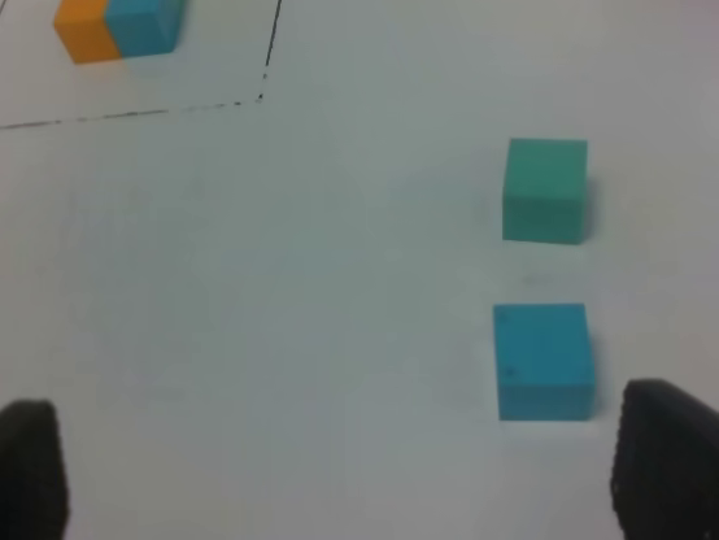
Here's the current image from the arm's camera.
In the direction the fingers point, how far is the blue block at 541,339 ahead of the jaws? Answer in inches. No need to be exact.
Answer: About 8 inches
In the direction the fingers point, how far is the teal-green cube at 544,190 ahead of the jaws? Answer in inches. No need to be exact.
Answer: About 10 inches
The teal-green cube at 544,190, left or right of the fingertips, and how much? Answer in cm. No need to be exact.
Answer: 12 centimeters to the right
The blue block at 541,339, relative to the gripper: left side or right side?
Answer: Right
